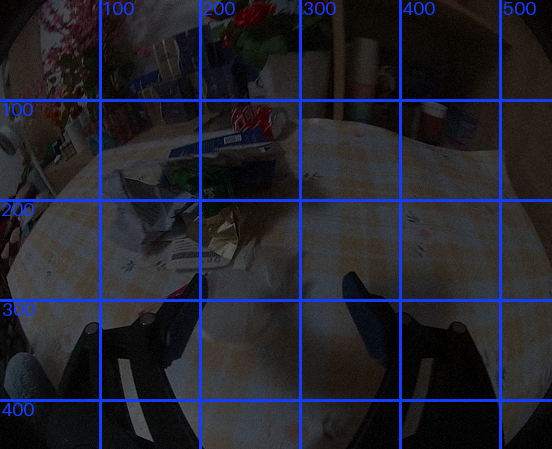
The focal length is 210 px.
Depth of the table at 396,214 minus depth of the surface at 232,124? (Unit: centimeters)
That's about -14 cm.

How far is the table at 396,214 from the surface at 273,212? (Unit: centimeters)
About 15 cm, straight-line.

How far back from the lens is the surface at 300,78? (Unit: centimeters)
Maybe 36 cm.

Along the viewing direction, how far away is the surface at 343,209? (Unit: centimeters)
The depth is 24 cm.

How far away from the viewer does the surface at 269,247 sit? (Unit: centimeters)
Depth: 21 cm.

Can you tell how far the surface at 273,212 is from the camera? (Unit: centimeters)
25 cm, roughly.

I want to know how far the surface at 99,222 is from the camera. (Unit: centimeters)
Depth: 27 cm.

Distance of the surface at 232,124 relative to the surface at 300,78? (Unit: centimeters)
Around 17 cm, point to point.

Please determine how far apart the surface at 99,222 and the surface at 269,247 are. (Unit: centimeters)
That's roughly 30 cm.

